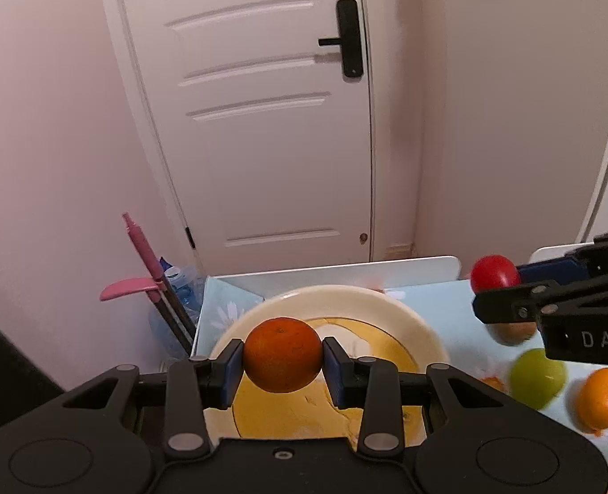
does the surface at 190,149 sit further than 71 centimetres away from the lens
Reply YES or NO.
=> YES.
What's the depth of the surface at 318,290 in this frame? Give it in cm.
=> Its depth is about 32 centimetres.
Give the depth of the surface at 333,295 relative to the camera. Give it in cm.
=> It's 32 centimetres away.
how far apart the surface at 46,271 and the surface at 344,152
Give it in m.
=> Around 1.02 metres.
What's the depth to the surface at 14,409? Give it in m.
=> It's about 0.27 metres away.
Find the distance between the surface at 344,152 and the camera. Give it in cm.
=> About 118 centimetres from the camera.
